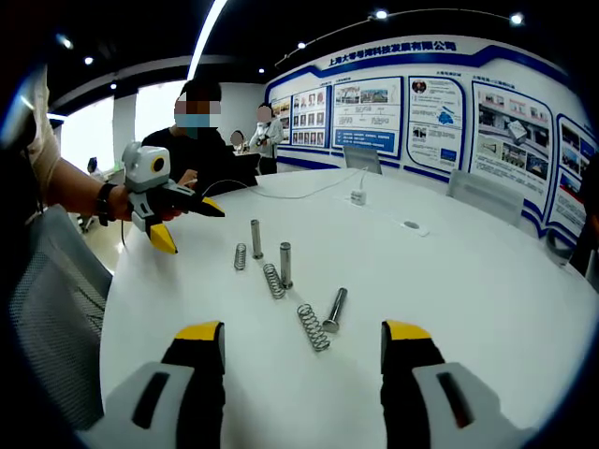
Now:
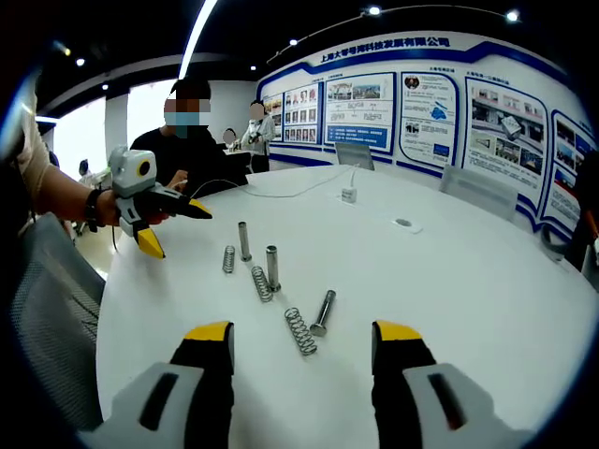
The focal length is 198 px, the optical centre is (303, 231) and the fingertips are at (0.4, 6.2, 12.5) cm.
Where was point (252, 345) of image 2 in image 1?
[262, 342]
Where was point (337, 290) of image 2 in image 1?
[349, 289]
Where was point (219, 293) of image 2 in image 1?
[229, 289]
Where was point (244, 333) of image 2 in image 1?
[254, 330]
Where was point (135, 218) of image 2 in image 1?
[147, 213]
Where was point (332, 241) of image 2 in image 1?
[342, 242]
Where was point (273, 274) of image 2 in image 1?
[286, 271]
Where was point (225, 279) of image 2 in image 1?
[236, 276]
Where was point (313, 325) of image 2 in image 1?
[325, 321]
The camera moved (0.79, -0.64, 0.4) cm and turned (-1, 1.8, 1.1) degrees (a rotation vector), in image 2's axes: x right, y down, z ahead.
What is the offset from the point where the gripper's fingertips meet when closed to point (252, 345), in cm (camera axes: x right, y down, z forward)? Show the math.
Match in image 1: (262, 342)
Lens distortion: too large to triangulate
Depth: about 16.1 cm
Right of the camera: about -4.8 cm
Down from the camera: about 10.8 cm
Offset = (right, down, depth) - fingertips = (-4.8, 10.8, 16.1) - (0.4, 6.2, 12.5) = (-5.2, 4.6, 3.6) cm
Between the fingers? no
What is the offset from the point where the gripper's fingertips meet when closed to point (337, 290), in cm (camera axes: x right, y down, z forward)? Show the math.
Match in image 1: (349, 289)
Lens distortion: small
With the camera's turn undone = (349, 289) rotated by (1, -1.8, -1.1) degrees = (343, 284)
Shift in x = 343 - 337 = 6 px, too small to triangulate
Depth: about 23.3 cm
Right of the camera: about 4.2 cm
Down from the camera: about 7.3 cm
Offset = (right, down, depth) - fingertips = (4.2, 7.3, 23.3) - (0.4, 6.2, 12.5) = (3.8, 1.1, 10.8) cm
Between the fingers? no
